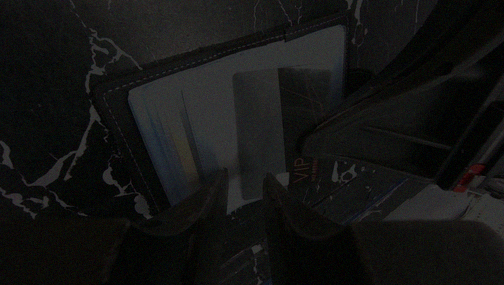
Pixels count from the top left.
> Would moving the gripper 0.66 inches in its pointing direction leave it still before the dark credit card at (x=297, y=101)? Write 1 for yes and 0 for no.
1
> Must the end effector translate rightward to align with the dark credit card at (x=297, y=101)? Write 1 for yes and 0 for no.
1
